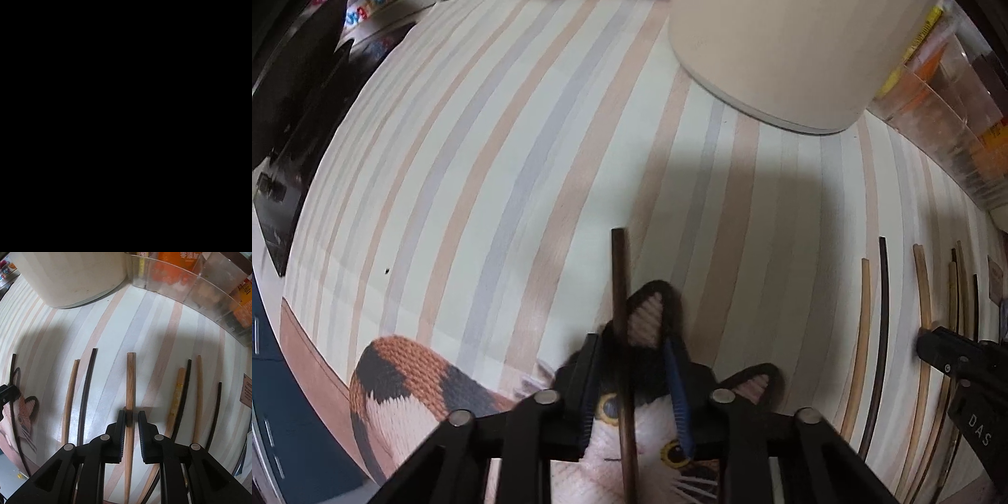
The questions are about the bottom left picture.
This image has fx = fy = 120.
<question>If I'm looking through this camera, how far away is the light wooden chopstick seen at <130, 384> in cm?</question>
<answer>The light wooden chopstick seen at <130, 384> appears at a camera distance of 12.5 cm.</answer>
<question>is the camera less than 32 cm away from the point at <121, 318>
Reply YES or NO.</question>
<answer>YES</answer>
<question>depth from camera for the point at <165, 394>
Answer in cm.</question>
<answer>Seen from the camera, the point at <165, 394> lies at a depth of 12.5 cm.</answer>
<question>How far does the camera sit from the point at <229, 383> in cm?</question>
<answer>The depth of the point at <229, 383> is 12.3 cm.</answer>
